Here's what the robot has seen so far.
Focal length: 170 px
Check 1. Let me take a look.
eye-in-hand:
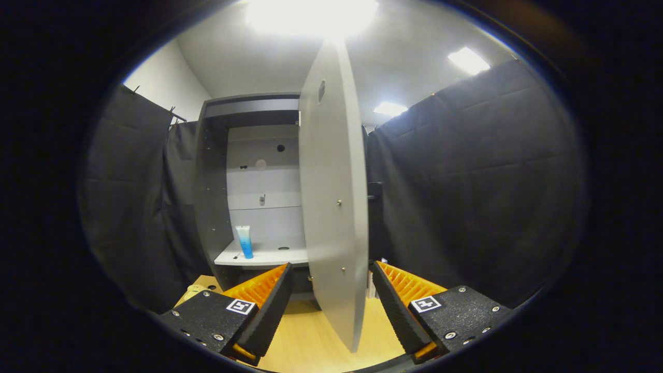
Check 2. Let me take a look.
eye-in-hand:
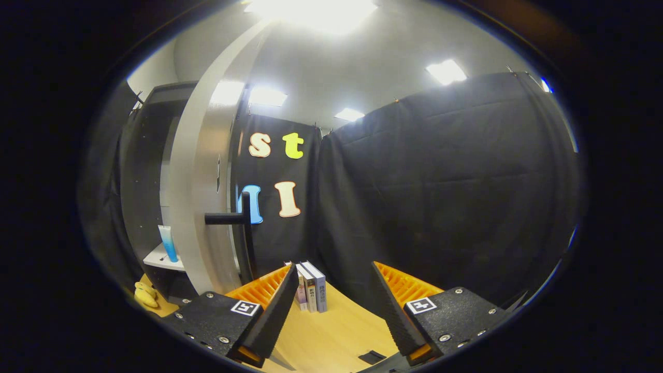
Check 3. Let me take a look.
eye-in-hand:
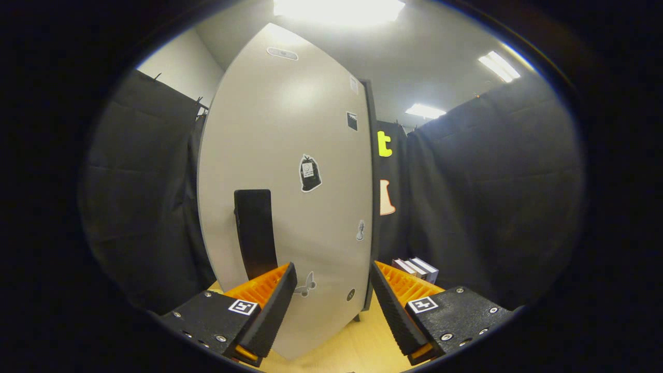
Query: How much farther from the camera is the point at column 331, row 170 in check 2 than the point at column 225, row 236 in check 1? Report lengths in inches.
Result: 33.9 inches
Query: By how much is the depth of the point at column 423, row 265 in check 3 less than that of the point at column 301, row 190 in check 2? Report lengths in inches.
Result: 33.9 inches
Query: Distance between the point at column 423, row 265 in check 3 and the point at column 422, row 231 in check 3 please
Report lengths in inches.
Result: about 26.7 inches
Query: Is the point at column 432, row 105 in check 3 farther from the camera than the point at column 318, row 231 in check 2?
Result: yep
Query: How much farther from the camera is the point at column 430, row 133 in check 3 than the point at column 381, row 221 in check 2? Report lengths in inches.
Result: 8.0 inches
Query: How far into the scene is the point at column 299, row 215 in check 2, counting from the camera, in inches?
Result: about 53.3 inches
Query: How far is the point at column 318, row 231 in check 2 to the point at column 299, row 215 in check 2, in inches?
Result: about 8.3 inches
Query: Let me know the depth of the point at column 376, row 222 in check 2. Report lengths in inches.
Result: about 40.0 inches
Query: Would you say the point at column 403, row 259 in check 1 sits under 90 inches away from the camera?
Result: yep
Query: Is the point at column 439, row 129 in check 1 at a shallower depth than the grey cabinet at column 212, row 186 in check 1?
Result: nope
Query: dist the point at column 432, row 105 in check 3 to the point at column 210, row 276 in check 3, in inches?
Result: about 156.9 inches
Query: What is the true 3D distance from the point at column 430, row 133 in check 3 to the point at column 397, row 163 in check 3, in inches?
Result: about 16.9 inches
